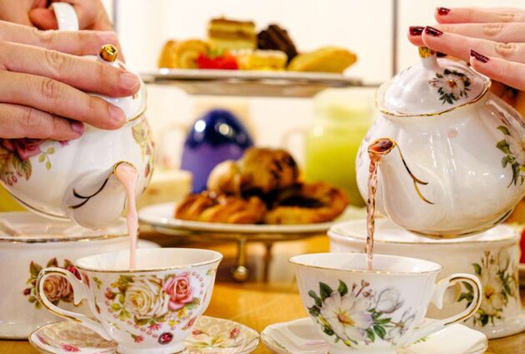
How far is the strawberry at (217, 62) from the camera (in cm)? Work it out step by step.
Edge pixels: (196, 61), (237, 61)
True span ≈ 4.3 cm
Span in the image = 237 − 196 = 41 px
Focal length ≈ 1180 px
Depth = focal length × true span / span in the image = 1180 × 4.3 / 41 = 123.8 cm
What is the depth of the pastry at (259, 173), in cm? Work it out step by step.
Edge pixels: (208, 177), (299, 169)
True span ≈ 9.6 cm
Span in the image = √((299 − 208)² + (177 − 169)²) = 91 px
Depth = focal length × true span / span in the image = 1180 × 9.6 / 91 = 124.5 cm
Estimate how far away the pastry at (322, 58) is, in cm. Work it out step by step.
Edge pixels: (294, 58), (357, 60)
True span ≈ 6.8 cm
Span in the image = √((357 − 294)² + (60 − 58)²) = 63 px
Depth = focal length × true span / span in the image = 1180 × 6.8 / 63 = 127.4 cm
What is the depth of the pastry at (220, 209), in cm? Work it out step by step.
Edge pixels: (179, 204), (266, 211)
True span ≈ 8.8 cm
Span in the image = √((266 − 179)² + (211 − 204)²) = 87 px
Depth = focal length × true span / span in the image = 1180 × 8.8 / 87 = 119.4 cm
